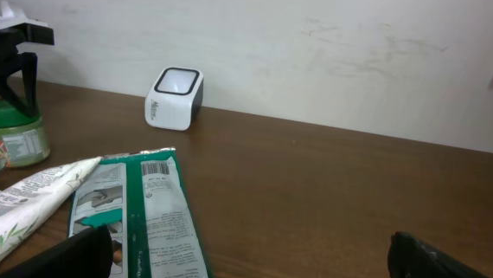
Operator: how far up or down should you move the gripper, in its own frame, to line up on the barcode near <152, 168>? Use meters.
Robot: down by 0.127 m
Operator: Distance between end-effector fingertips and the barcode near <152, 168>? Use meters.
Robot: 0.330 m
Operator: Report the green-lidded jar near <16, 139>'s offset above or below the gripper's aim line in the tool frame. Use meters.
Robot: down by 0.079 m
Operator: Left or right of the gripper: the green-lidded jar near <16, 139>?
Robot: left
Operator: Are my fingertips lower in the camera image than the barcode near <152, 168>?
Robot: yes
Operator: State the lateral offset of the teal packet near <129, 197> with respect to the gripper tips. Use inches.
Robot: left by 5.5 in
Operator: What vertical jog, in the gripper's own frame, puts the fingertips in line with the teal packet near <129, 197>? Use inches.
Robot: down by 5.2 in
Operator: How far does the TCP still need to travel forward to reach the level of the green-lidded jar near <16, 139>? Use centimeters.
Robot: 26.8 cm
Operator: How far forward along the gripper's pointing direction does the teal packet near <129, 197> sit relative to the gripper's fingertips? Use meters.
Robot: 0.211 m
